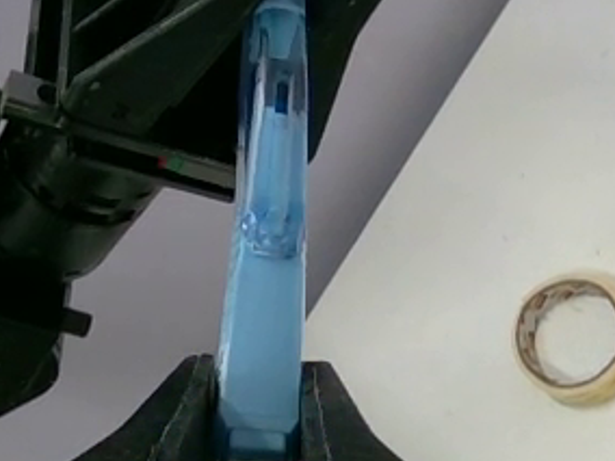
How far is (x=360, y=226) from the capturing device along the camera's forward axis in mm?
881

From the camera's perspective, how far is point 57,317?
0.326 metres

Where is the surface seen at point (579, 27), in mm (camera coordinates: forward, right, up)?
(723, 227, 170)

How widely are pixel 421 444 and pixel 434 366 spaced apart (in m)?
0.063

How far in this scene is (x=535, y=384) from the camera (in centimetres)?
56.4

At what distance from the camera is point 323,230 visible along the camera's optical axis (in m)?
0.862

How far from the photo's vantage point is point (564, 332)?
58.3 cm

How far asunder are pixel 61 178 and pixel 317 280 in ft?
2.016

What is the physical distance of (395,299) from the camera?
737mm

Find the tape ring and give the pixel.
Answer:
[581,338]

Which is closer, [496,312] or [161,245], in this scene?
[496,312]

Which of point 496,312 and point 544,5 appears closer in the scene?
point 496,312

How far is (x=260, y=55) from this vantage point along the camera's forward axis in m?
0.172

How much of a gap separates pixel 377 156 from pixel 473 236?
0.640 feet

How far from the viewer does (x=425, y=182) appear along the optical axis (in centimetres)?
78.4

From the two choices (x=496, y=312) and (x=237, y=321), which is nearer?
(x=237, y=321)

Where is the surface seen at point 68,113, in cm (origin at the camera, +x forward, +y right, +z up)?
(20.4, -5.7, 2.8)

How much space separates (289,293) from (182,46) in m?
0.075
